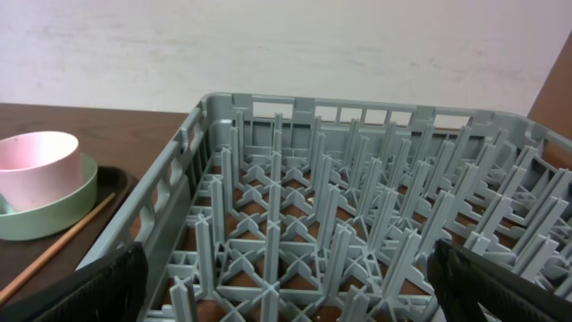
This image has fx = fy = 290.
**quick check: the spot at pixel (472, 198) or the spot at pixel (170, 249) closer to cam?**
the spot at pixel (170, 249)

**How far are the spot at pixel (553, 151) and the spot at pixel (472, 198) from each other? Measure in cm. Roughly is fine. Write numbers in words.**
fourteen centimetres

**Need to know the nearer one: the spot at pixel (249, 226) or the spot at pixel (553, 151).**
the spot at pixel (249, 226)

**Which is nearest the camera out of the spot at pixel (466, 131) and the spot at pixel (406, 197)?**
the spot at pixel (406, 197)

**Say the depth of the spot at pixel (336, 135). Measure in cm. Roughly is fine. Write numbers in words.**
forty-six centimetres

**Determine the distance from the spot at pixel (466, 131) to the spot at pixel (170, 249). Measure in cm. Roughly is fine. Write numbers in words.**
forty-three centimetres

**Distance of the spot at pixel (406, 197) relative to the spot at pixel (336, 135)? Measure in cm. Roughly is fine. Write numbers in words.**
fifteen centimetres

